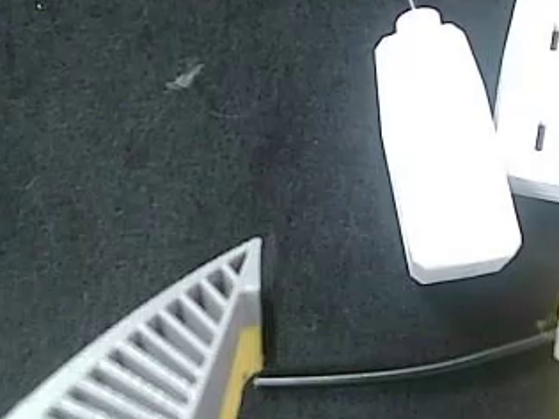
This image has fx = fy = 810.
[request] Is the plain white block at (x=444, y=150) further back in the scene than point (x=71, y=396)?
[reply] yes
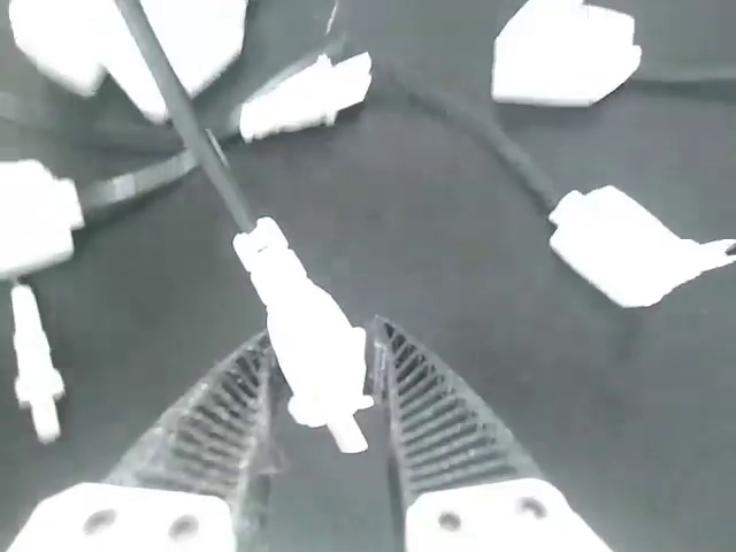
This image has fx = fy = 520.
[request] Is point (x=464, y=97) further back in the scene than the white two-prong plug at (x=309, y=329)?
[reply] yes
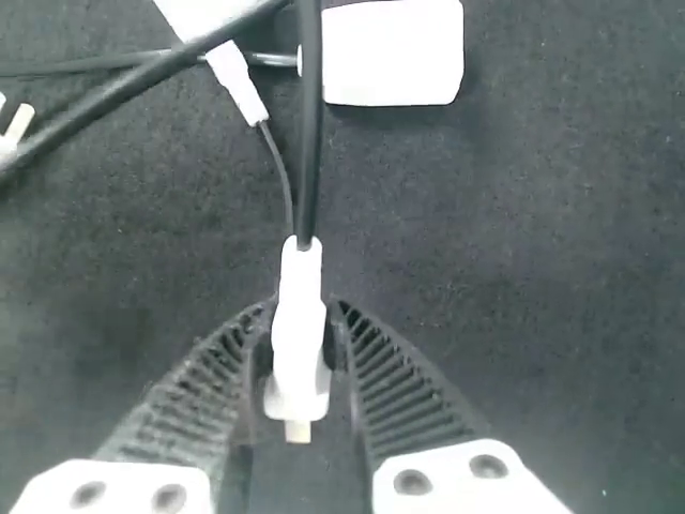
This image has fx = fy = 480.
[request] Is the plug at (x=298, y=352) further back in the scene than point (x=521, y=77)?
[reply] no
